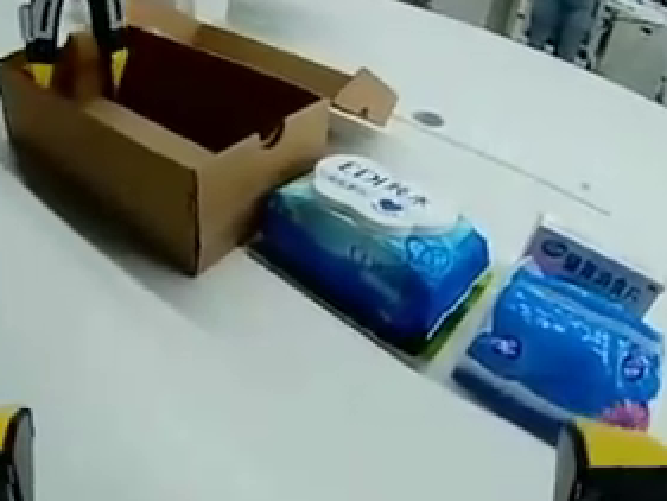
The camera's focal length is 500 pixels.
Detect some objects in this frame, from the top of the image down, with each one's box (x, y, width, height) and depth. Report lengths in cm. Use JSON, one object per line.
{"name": "blue wet wipes pack", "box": [254, 157, 235, 194], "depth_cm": 30.9}
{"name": "blue wet wipes pack", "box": [453, 264, 209, 175], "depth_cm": 25.9}

